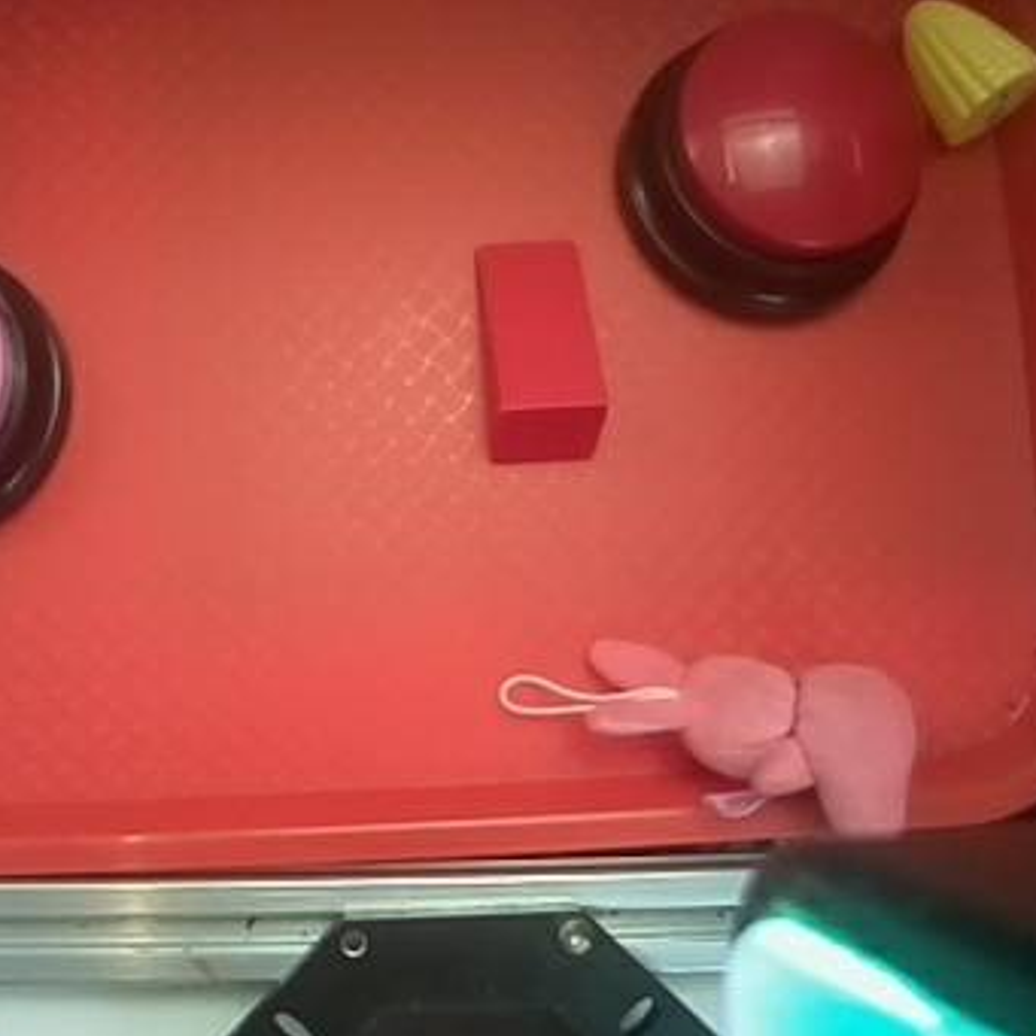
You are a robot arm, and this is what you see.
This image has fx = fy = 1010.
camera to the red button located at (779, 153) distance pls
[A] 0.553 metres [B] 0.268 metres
B
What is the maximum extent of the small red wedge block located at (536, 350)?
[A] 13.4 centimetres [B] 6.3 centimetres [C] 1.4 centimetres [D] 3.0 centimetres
B
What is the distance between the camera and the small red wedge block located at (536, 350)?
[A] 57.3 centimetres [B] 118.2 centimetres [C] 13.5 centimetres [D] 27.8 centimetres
D
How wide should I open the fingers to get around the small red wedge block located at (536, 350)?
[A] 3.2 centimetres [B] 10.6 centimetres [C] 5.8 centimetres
A
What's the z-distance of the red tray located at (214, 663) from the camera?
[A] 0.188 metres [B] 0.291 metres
B
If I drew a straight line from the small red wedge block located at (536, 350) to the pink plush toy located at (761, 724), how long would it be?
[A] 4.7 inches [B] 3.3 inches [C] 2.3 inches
A
